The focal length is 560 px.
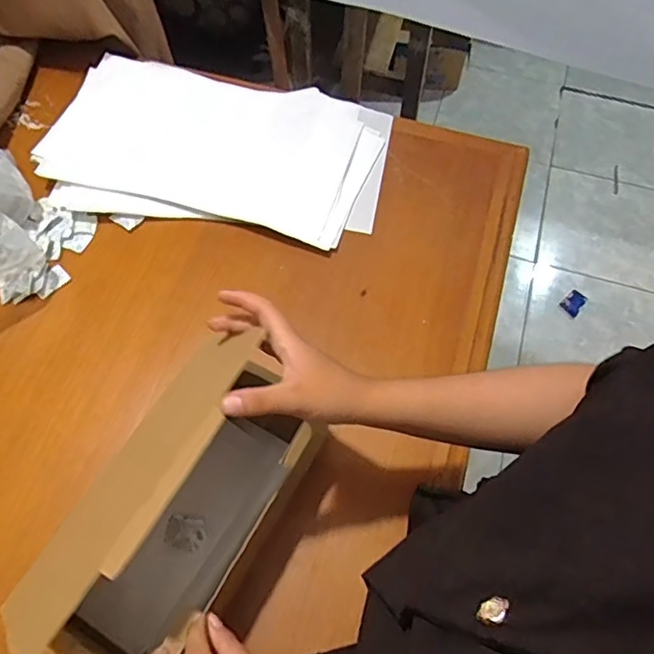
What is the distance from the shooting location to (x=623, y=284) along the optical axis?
152.7 centimetres

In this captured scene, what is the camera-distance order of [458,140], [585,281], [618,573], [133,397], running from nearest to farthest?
[618,573] → [133,397] → [458,140] → [585,281]

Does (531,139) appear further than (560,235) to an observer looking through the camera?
Yes

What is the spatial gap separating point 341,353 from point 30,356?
1.156 feet

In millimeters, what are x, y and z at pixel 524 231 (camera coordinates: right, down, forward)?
(570, -276, 1617)

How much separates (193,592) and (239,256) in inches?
14.75

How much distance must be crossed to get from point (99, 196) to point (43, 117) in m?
0.19

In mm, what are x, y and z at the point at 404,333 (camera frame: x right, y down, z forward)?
(92, 7, 664)

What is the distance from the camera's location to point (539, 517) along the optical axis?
0.894ft

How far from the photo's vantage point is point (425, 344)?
65.7 centimetres

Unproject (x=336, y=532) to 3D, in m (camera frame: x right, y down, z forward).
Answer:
(0.009, 0.202, 0.554)

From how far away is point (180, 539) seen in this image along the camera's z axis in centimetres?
53.2

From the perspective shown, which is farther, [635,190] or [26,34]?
[635,190]

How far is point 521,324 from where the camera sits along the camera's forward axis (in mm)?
1491

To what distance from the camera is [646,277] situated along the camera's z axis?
5.034 feet

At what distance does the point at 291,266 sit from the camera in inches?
27.30

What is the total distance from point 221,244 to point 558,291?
1.12m

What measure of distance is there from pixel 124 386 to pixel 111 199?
0.26 meters

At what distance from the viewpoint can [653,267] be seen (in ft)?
5.08

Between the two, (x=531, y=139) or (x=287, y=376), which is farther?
(x=531, y=139)

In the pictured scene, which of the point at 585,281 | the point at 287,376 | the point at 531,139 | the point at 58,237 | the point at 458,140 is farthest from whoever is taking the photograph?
the point at 531,139

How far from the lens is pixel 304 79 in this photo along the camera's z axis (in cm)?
164.0

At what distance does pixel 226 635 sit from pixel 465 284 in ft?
1.52
